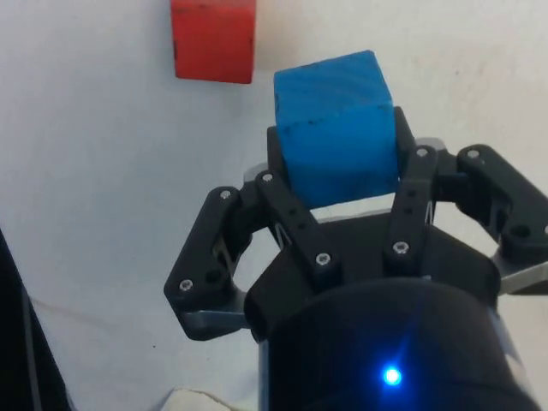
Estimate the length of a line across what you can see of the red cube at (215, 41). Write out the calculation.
Real size: about 5.0 cm
Edges: (173, 41), (254, 41)
Size in the image = 254 - 173 = 81 px
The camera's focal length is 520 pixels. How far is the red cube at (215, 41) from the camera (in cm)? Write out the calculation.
Depth = focal length * real size / size in the image = 520 * 5.0 / 81 = 32.1 cm
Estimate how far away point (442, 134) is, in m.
0.42
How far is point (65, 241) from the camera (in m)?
0.50
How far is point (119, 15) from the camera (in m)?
0.36
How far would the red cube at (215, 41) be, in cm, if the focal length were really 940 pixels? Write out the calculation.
Depth = focal length * real size / size in the image = 940 * 5.0 / 81 = 58.0 cm
